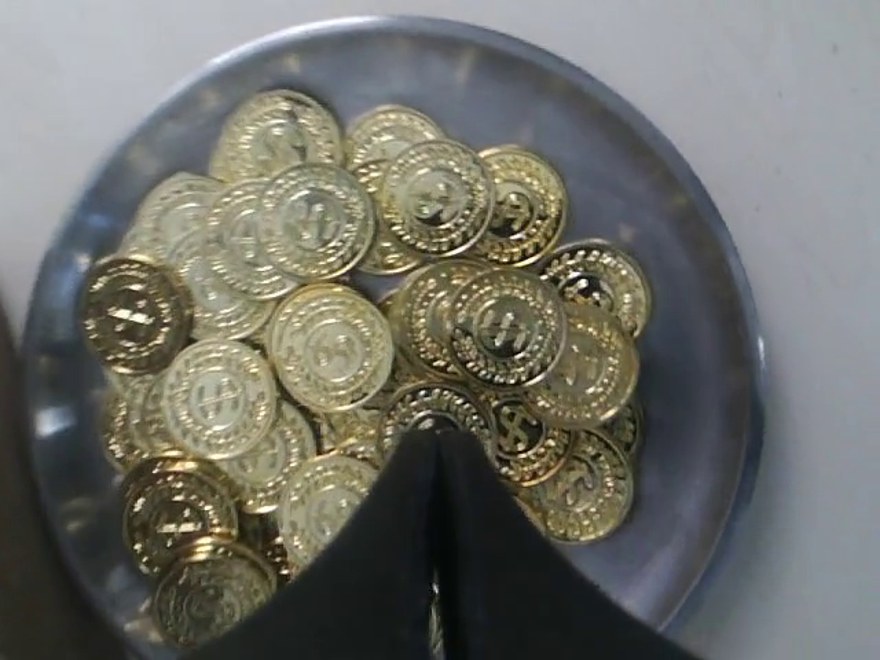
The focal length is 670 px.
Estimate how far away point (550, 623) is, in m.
0.064
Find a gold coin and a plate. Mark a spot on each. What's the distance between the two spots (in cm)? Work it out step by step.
Gold coin: at (135, 316), depth ≈ 19.8 cm
Plate: at (497, 90), depth ≈ 18.8 cm
Offset across the image ≈ 12.2 cm
Depth offset = 19.8 − 18.8 = 1.0 cm
Distance = √(offset across the image² + depth offset²) = √(12.2² + 1.0²) = 12.2 cm
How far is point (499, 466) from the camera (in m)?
0.190
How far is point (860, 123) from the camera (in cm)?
18.4
